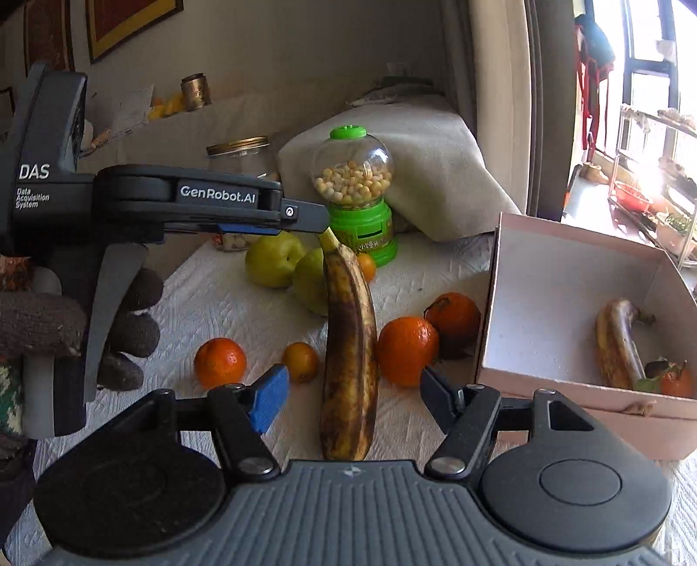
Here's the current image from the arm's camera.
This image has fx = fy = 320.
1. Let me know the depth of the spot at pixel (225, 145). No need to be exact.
Approx. 360 millimetres.
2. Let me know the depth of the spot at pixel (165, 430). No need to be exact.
Approx. 61 millimetres.
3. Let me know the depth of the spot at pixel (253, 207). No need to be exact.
Approx. 135 millimetres.
